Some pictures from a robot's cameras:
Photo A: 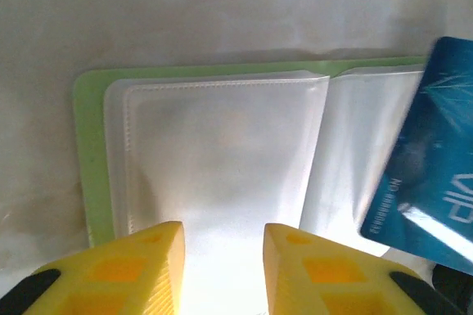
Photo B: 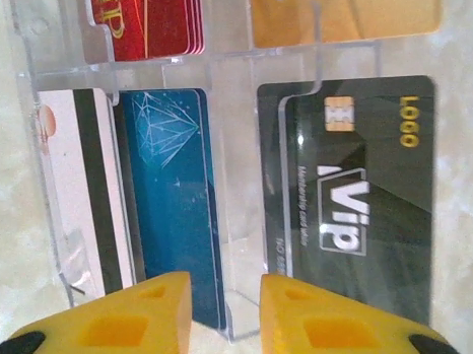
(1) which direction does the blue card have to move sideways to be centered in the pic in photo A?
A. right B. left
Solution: B. left
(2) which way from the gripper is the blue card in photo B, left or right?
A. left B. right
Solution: A. left
